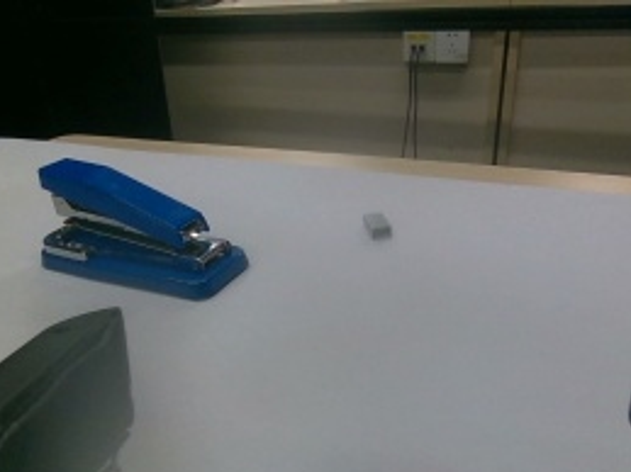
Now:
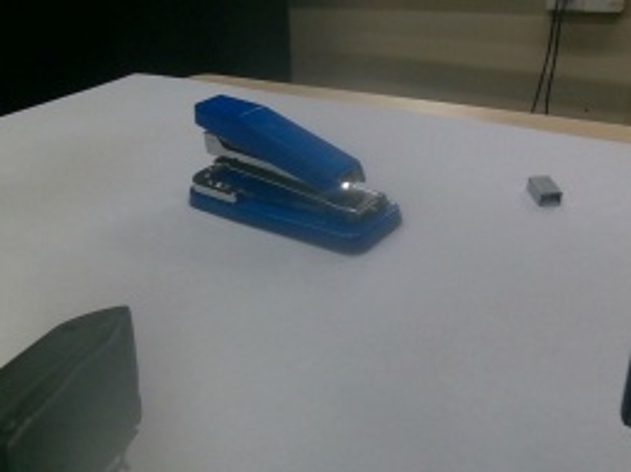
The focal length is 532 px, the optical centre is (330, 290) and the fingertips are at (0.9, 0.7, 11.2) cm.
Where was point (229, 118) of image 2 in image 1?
[74, 180]
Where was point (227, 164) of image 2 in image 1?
[78, 224]
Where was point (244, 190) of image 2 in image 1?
[95, 248]
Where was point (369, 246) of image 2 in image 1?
[216, 291]
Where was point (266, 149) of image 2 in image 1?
[111, 208]
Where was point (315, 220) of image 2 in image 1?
[164, 270]
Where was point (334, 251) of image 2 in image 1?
[183, 298]
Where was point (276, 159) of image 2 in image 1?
[122, 216]
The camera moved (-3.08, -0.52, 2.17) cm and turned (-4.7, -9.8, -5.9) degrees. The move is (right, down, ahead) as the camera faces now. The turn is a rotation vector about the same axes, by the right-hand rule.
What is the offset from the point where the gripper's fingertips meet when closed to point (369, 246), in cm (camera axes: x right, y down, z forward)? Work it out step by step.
In image 1: (216, 291)
Lens distortion: small
Corrected for the turn = (216, 291) rotated by (4.7, 9.8, 5.9) degrees = (311, 241)
Disparity in x = 311 - 369 = -58 px
Pixels from centre = 311 - 330 = -19 px
Depth = (focal length * move right - pixels from centre * move ahead) / disparity = (532 * (-3.08) - (-19) * 2.17) / (-58) = (-1638.56 - (-41.23)) / (-58) = -1597.33 / (-58) = 27.5 cm
Right of the camera = (x - centre x) * depth / focal length = (369 - 330) * 27.5 / 532 = 2.0 cm
Down from the camera = (y - centre y) * depth / focal length = (246 - 290) * 27.5 / 532 = -2.3 cm
Offset = (right, down, depth) - fingertips = (2.0, -2.3, 27.5) - (0.9, 0.7, 11.2) = (1.1, -3.0, 16.3) cm
Between the fingers? no
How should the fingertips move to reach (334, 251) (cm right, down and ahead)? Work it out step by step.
In image 1: (183, 298)
Lens distortion: small
Corrected for the turn = (183, 298) rotated by (4.7, 9.8, 5.9) degrees = (279, 245)
Disparity in x = 279 - 334 = -55 px
Pixels from centre = 279 - 330 = -51 px
Depth = (focal length * move right - pixels from centre * move ahead) / disparity = (532 * (-3.08) - (-51) * 2.17) / (-55) = (-1638.56 - (-110.67)) / (-55) = -1527.89 / (-55) = 27.8 cm
Right of the camera = (x - centre x) * depth / focal length = (334 - 330) * 27.8 / 532 = 0.2 cm
Down from the camera = (y - centre y) * depth / focal length = (251 - 290) * 27.8 / 532 = -2.0 cm
Offset = (right, down, depth) - fingertips = (0.2, -2.0, 27.8) - (0.9, 0.7, 11.2) = (-0.7, -2.7, 16.6) cm
Between the fingers? no
